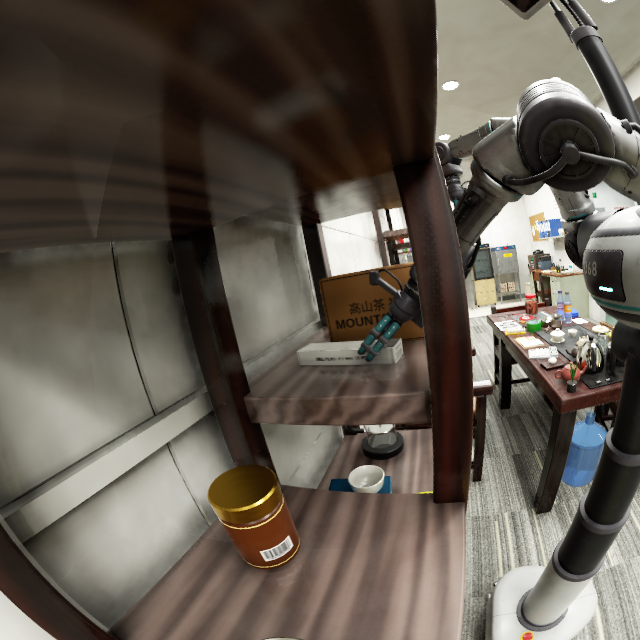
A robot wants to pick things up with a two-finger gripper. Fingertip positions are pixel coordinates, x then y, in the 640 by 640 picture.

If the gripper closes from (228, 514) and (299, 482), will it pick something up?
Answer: No

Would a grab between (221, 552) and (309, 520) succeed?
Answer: No

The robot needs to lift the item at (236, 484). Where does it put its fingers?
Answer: [[212, 519], [287, 491]]

